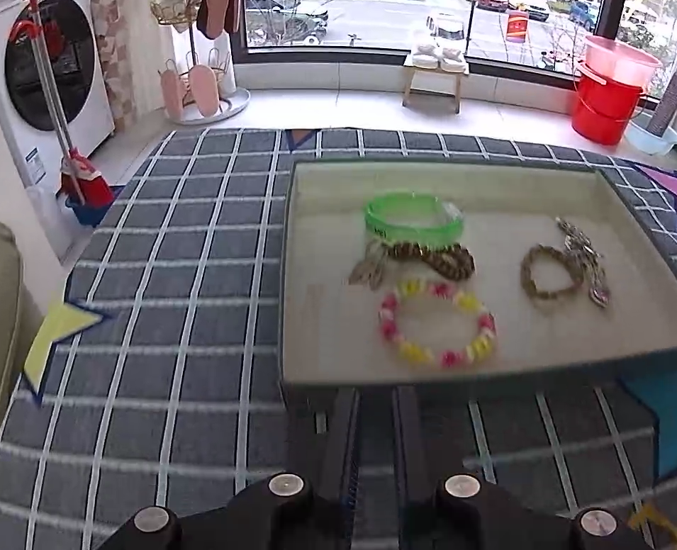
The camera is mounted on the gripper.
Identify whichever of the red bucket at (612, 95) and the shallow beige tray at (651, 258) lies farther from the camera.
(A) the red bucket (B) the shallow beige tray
A
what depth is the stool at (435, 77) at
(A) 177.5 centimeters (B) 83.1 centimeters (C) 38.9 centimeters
A
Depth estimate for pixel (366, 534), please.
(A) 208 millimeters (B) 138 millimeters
A
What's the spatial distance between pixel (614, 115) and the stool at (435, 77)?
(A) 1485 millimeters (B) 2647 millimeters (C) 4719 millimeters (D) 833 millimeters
D
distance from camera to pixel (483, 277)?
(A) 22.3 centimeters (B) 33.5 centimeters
B
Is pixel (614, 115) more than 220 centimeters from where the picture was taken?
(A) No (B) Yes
A
